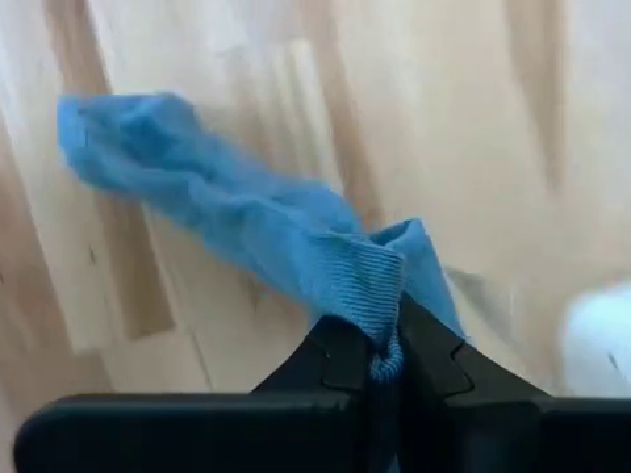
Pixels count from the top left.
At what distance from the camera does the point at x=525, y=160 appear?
21.4 centimetres, roughly.

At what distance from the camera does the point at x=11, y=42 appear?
18.0 centimetres, roughly.

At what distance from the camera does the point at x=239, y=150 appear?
19.5 centimetres, roughly.

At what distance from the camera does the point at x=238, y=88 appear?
19.3 centimetres, roughly.

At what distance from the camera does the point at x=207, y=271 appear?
19.7 centimetres, roughly.

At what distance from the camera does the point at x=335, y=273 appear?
9.0 centimetres, roughly.

